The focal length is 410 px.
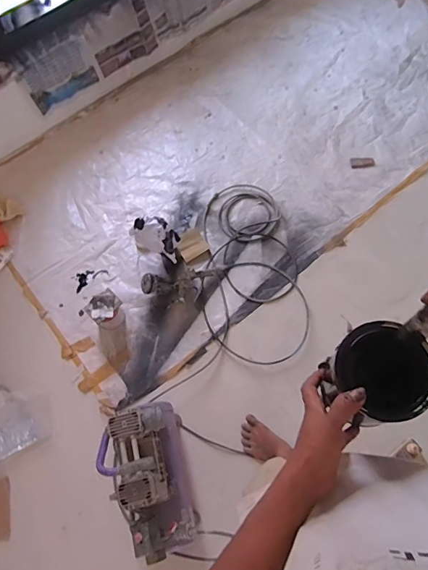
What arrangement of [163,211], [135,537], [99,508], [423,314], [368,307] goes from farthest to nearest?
[163,211]
[368,307]
[99,508]
[135,537]
[423,314]

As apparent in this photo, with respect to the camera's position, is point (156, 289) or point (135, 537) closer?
point (135, 537)

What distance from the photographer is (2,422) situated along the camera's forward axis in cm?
143.9

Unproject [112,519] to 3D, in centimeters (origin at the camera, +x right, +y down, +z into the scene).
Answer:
(-33.1, 77.1, 130.8)

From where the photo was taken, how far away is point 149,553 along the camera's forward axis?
968 mm

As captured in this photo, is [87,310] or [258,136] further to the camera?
[258,136]

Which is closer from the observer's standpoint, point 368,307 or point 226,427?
point 226,427

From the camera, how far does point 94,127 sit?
74.34 inches

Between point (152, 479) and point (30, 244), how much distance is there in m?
1.10

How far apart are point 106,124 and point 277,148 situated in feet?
2.56

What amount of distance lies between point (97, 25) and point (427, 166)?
57.77 inches

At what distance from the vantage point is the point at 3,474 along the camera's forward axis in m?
1.38

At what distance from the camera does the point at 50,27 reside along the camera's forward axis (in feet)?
5.37

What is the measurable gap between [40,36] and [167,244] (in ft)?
3.16

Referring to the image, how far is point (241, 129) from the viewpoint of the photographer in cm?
185.1

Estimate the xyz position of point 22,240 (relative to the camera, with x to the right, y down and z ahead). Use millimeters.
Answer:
(-765, -175, 1683)

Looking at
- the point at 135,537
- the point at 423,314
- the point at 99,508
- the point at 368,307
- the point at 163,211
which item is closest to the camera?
the point at 423,314

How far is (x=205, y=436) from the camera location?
1367 mm

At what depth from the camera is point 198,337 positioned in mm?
1512

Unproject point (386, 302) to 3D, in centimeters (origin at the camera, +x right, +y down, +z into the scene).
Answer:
(67.7, 7.2, 156.1)

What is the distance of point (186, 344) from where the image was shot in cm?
151.1

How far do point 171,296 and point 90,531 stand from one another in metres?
0.84

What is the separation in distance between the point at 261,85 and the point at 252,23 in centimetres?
40.7
